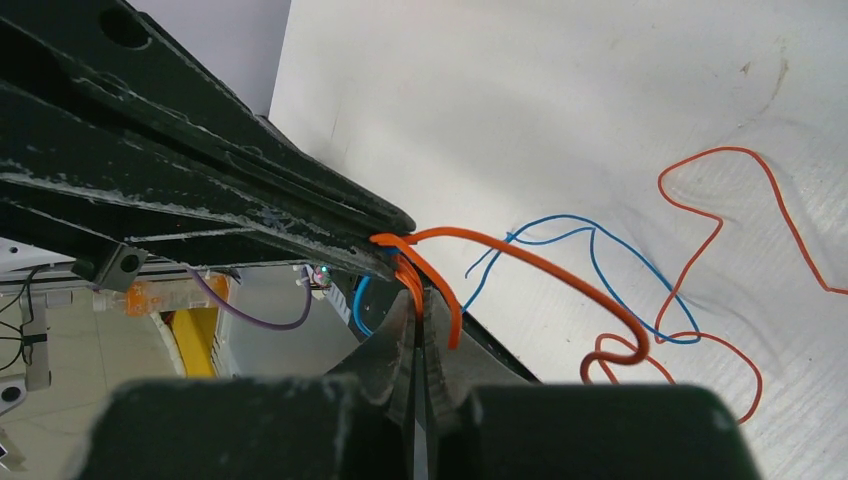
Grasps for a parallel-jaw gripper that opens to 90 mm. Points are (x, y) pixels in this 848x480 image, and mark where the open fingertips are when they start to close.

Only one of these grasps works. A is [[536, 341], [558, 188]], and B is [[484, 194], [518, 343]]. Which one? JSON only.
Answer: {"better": "B", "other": "misses"}

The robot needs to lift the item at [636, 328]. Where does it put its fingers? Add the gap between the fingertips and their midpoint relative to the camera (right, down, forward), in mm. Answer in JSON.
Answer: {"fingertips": [[495, 346], [506, 203]], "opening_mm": 57, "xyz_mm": [30, 13, 171]}

